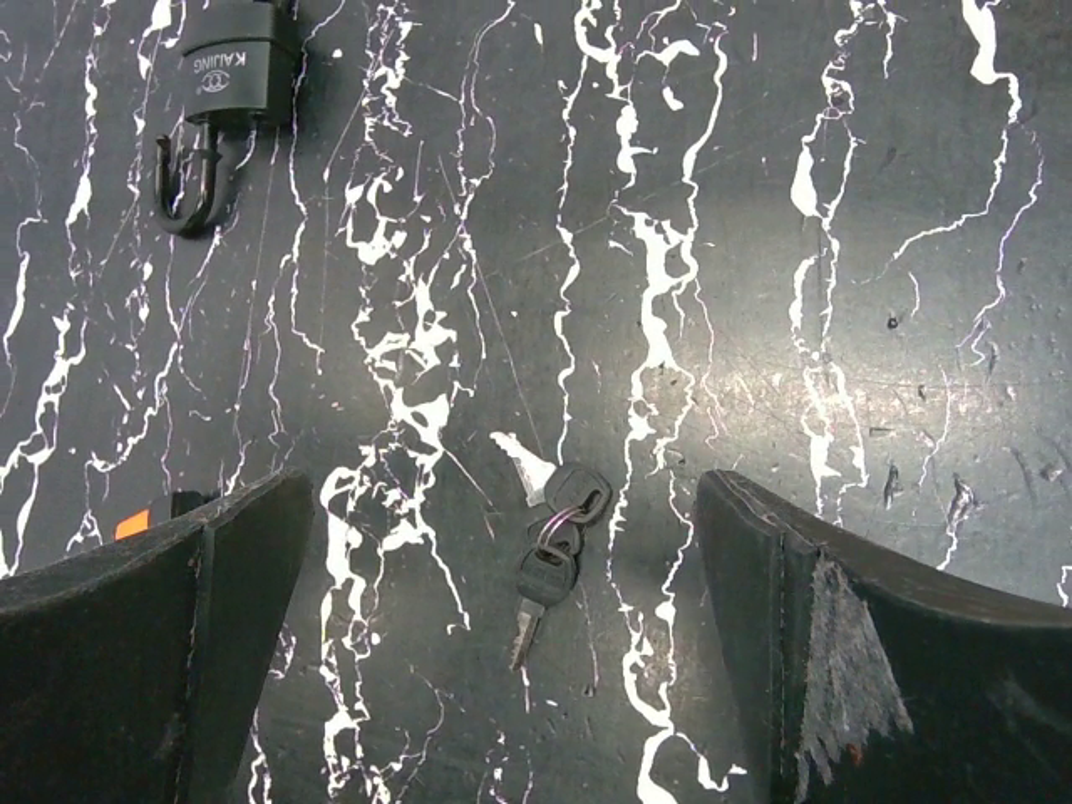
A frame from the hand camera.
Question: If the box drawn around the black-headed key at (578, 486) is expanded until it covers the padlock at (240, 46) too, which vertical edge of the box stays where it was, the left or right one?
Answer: Right.

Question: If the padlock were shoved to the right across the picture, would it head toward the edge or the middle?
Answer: The middle.

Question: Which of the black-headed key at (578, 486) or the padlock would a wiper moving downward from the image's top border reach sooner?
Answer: The padlock.

